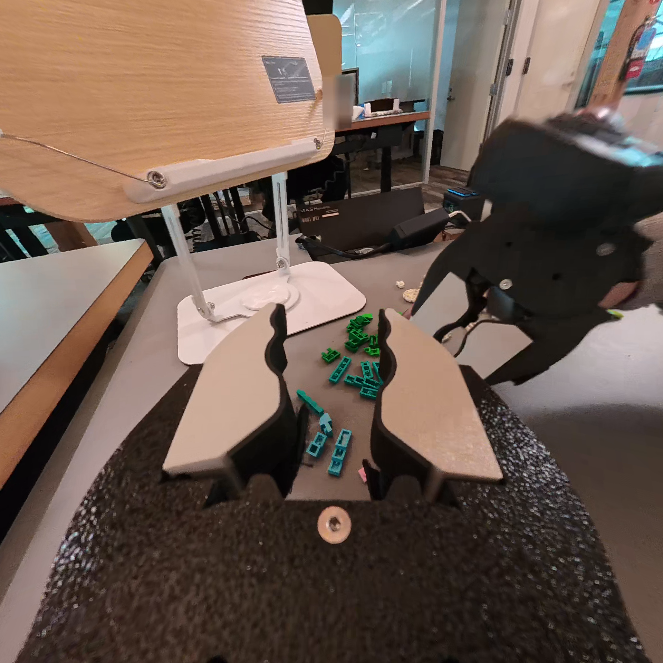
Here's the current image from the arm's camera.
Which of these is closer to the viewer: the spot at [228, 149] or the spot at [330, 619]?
spot at [330, 619]

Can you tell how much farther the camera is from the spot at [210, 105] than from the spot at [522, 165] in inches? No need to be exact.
6

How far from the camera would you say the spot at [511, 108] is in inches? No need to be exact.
142

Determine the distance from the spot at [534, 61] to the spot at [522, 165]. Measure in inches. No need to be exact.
209

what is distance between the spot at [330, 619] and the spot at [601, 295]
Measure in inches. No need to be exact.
7

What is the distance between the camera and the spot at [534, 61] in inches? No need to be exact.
136

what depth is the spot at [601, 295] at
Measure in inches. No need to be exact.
5

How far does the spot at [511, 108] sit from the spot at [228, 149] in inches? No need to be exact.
195

